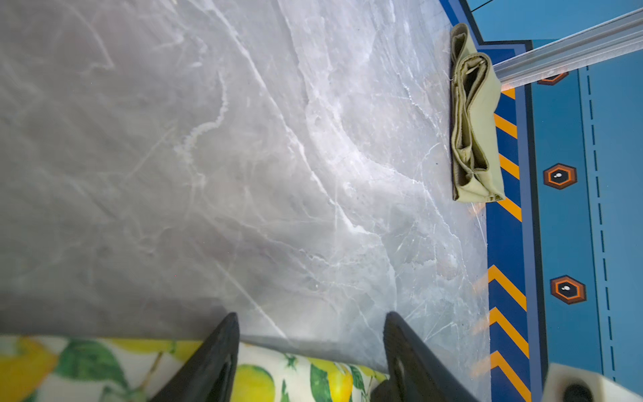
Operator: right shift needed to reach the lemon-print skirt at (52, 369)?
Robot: no
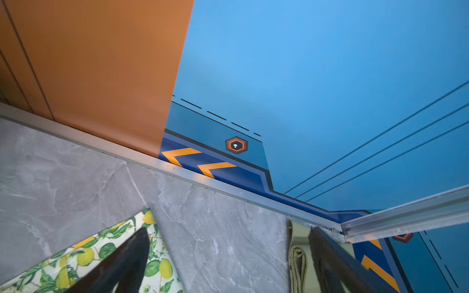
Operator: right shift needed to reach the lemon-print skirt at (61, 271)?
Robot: no
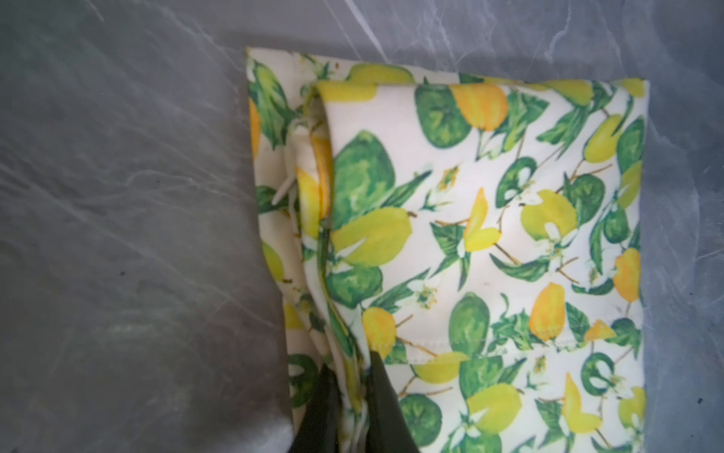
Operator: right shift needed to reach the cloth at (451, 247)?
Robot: yes
